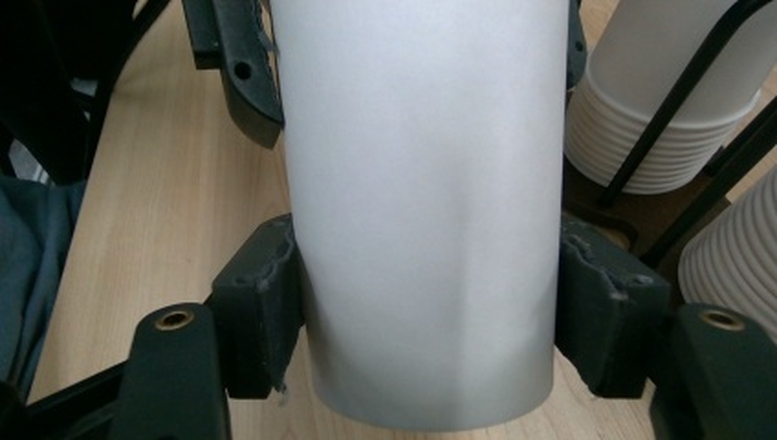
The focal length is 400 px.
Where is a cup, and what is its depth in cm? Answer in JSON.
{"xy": [422, 204], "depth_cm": 6.8}
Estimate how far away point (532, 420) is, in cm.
17.0
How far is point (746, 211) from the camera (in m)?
0.149
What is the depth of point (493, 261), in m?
0.071
